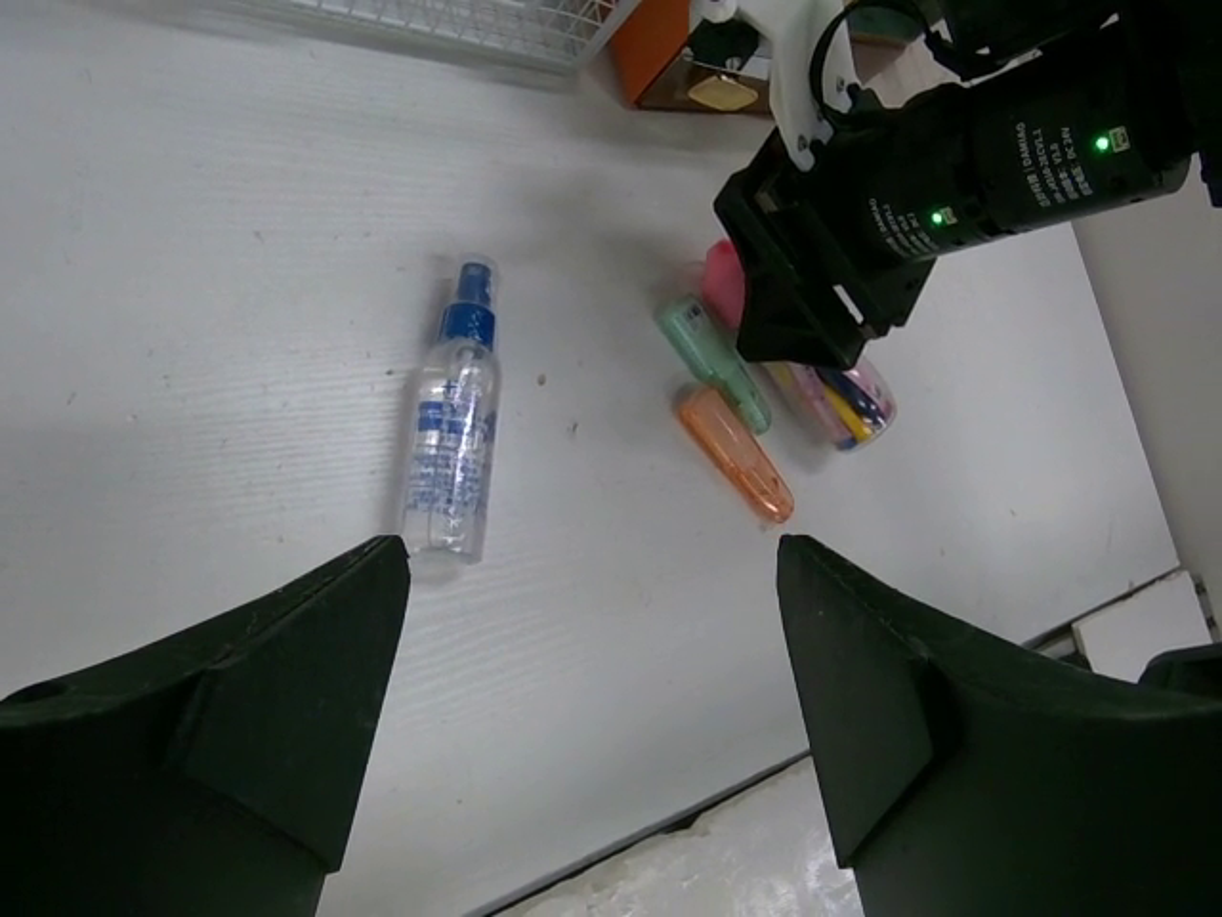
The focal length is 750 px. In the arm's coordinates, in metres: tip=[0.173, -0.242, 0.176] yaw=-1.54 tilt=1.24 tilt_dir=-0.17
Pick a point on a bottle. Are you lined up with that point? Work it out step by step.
Bottle: at (461, 373)
Going straight down, the gripper lands at: (376, 622)
Gap right in the picture ≈ 0.018 m
Gap up in the picture ≈ 0.097 m
Picture right, in the arm's axes = (cos(yaw), sin(yaw)) = (cos(-1.54), sin(-1.54)) = (0.031, -1.000)
Picture up, in the arm's axes = (-sin(yaw), cos(yaw)) = (1.000, 0.031)
Move = gap right × picture right + gap up × picture up = 0.018 × (0.031, -1.000) + 0.097 × (1.000, 0.031) = (0.098, -0.015) m
Goal = tip + move = (0.173, -0.242) + (0.098, -0.015) = (0.271, -0.257) m
Length of the move = √(0.098² + (-0.015)²) = 0.099 m
Lined up (within 0.02 m)? 0.099 ≥ 0.02, so no
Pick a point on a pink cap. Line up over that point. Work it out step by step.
Pink cap: at (722, 285)
Going straight down, the gripper lands at: (376, 622)
Gap right in the picture ≈ 0.156 m
Gap up in the picture ≈ 0.179 m
Picture right, in the arm's axes = (cos(yaw), sin(yaw)) = (cos(-1.54), sin(-1.54)) = (0.031, -1.000)
Picture up, in the arm's axes = (-sin(yaw), cos(yaw)) = (1.000, 0.031)
Move = gap right × picture right + gap up × picture up = 0.156 × (0.031, -1.000) + 0.179 × (1.000, 0.031) = (0.184, -0.150) m
Goal = tip + move = (0.173, -0.242) + (0.184, -0.150) = (0.357, -0.392) m
Length of the move = √(0.184² + (-0.150)²) = 0.237 m
Already lined up (within 0.02 m)? 0.237 ≥ 0.02, so no
